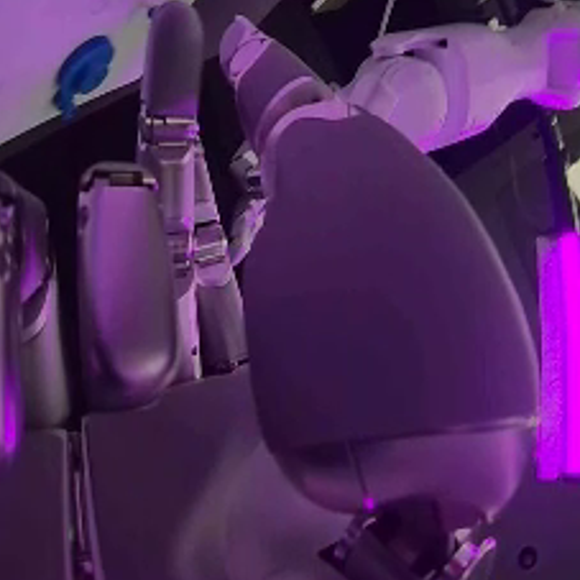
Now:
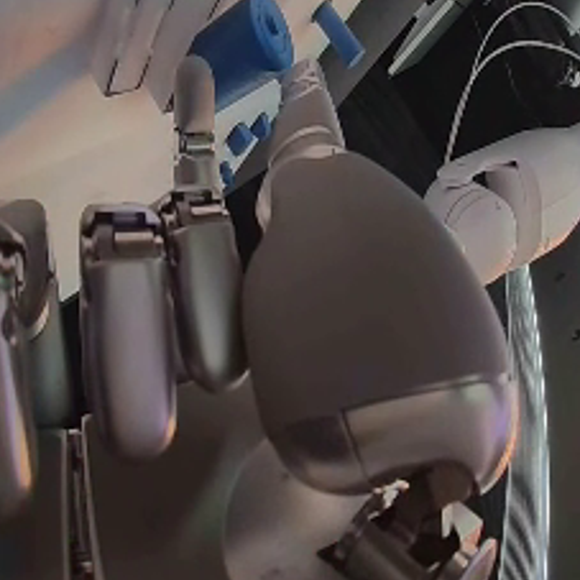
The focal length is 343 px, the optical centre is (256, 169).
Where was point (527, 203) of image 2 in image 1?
[457, 77]
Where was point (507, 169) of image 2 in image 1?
[438, 48]
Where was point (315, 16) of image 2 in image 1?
out of view
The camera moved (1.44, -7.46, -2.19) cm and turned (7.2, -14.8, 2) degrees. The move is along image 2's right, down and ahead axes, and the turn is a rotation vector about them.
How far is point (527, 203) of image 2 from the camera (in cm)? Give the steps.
In image 1: (457, 77)
Lens distortion: too large to triangulate
Depth by eye ~ 27.1 cm
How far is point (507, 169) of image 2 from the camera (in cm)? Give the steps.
In image 1: (438, 48)
Lens distortion: too large to triangulate
Depth by eye ~ 29.0 cm
